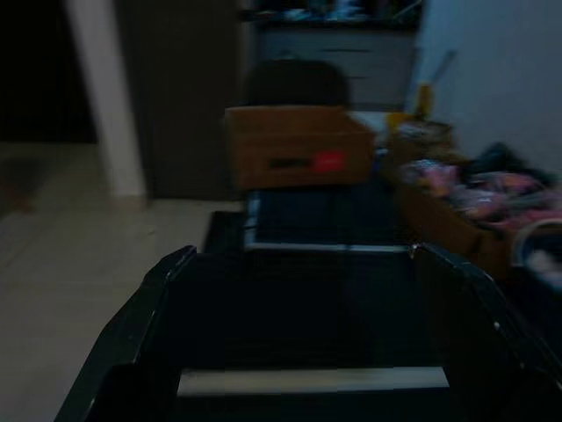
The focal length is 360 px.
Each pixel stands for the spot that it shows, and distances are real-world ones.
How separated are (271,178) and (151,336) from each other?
0.96m

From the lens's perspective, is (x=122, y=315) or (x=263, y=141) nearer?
(x=122, y=315)

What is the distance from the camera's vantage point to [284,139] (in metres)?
0.97

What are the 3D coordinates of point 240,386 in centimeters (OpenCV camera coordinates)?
(-11.0, 44.9, 89.7)

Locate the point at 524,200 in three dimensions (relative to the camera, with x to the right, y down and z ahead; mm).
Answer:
(715, -19, 1065)

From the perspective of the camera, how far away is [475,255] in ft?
3.41

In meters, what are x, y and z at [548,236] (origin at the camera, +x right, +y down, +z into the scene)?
(0.750, 0.082, 1.016)

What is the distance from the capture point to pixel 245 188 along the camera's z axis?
40.54 inches

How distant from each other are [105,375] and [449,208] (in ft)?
3.89

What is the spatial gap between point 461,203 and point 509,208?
13.1cm

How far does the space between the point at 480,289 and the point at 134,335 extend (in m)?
0.07

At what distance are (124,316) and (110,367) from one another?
0.039ft

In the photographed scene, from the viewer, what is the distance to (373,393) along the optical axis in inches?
35.03

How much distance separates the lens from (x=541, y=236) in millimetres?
1017

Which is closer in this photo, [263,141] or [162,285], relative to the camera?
[162,285]

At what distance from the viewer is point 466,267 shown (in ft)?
0.29

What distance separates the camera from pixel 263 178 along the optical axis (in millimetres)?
1023

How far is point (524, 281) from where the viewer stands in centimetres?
97.1

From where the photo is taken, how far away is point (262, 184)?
3.391ft

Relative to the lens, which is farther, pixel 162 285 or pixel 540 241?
pixel 540 241

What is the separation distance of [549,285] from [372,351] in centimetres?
47.1
